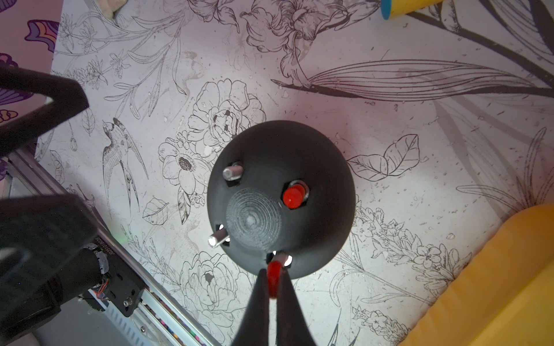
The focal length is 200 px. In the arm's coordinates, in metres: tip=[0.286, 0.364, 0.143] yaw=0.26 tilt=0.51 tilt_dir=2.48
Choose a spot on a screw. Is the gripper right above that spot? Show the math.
Screw: at (281, 257)
Spot straight below the gripper: (281, 264)
Error right in the picture ~ 0.000 m
Error up in the picture ~ 0.003 m
Picture right, in the arm's axes = (cos(yaw), sin(yaw)) = (cos(0.26), sin(0.26)) = (0.966, 0.257)
Picture up, in the arm's axes = (-sin(yaw), cos(yaw)) = (-0.257, 0.966)
Move = error right * picture right + error up * picture up = 0.000 * (0.966, 0.257) + 0.003 * (-0.257, 0.966) = (-0.001, 0.003) m
New position = tip + move = (0.286, 0.364) + (-0.001, 0.003) = (0.285, 0.367) m
Distance to move = sqrt((-0.001)**2 + 0.003**2) = 0.003 m
Lined up (within 0.02 m)? 0.003 < 0.02, so yes
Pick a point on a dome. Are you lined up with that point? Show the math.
Dome: at (315, 150)
Spot straight below the gripper: (281, 264)
Error right in the picture ~ 0.015 m
Error up in the picture ~ 0.060 m
Picture right, in the arm's axes = (cos(yaw), sin(yaw)) = (cos(0.26), sin(0.26)) = (0.966, 0.257)
Picture up, in the arm's axes = (-sin(yaw), cos(yaw)) = (-0.257, 0.966)
Move = error right * picture right + error up * picture up = 0.015 * (0.966, 0.257) + 0.060 * (-0.257, 0.966) = (-0.001, 0.062) m
New position = tip + move = (0.286, 0.364) + (-0.001, 0.062) = (0.285, 0.426) m
Distance to move = sqrt((-0.001)**2 + 0.062**2) = 0.062 m
Lined up (within 0.02 m)? 0.062 >= 0.02, so no
